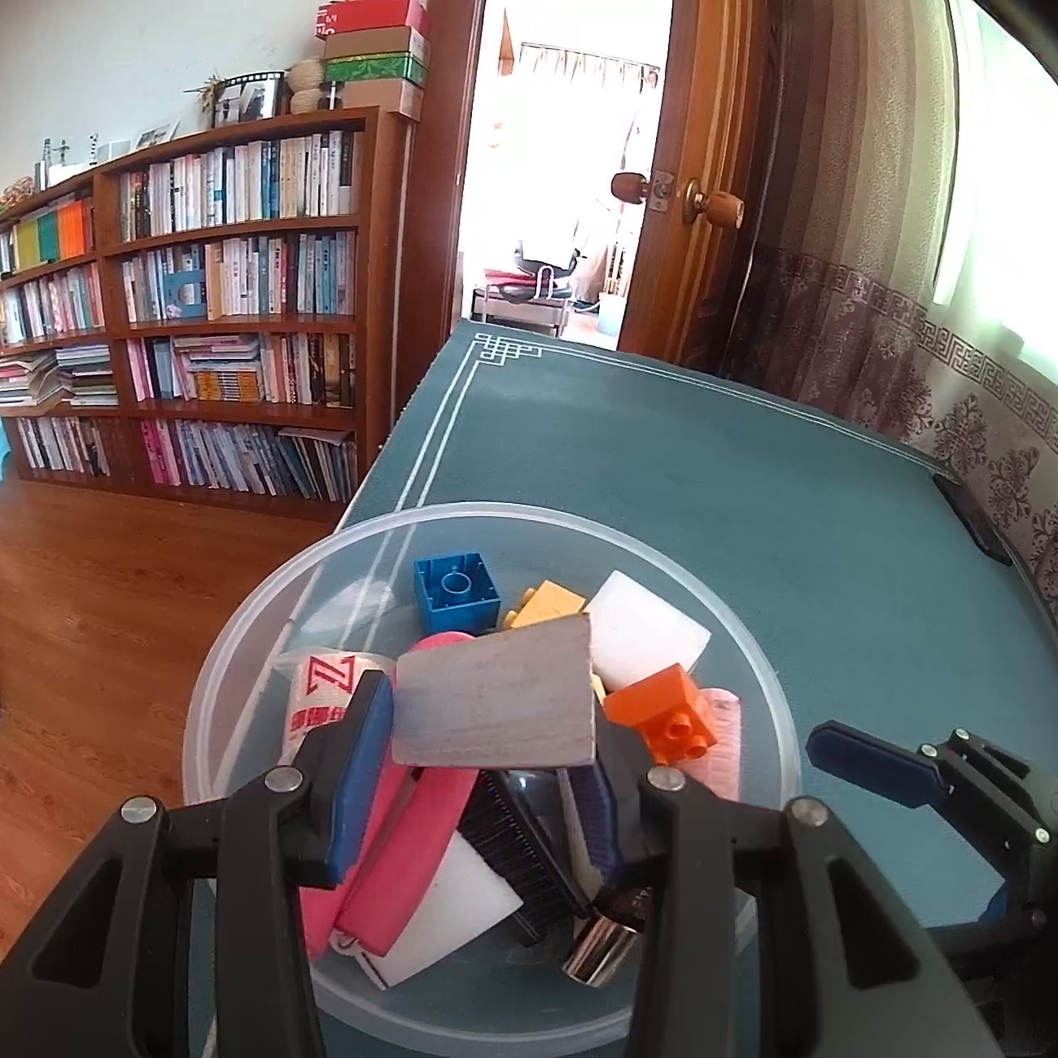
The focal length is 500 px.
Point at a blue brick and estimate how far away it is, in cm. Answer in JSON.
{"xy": [454, 582], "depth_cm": 21.7}
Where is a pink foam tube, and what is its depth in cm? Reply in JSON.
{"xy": [401, 830], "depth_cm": 11.2}
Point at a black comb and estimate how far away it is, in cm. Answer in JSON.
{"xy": [523, 845], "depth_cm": 13.4}
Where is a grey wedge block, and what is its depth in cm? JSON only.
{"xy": [494, 692], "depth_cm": 10.4}
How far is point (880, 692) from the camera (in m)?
0.212
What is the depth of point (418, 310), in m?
1.130
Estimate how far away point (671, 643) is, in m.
0.189
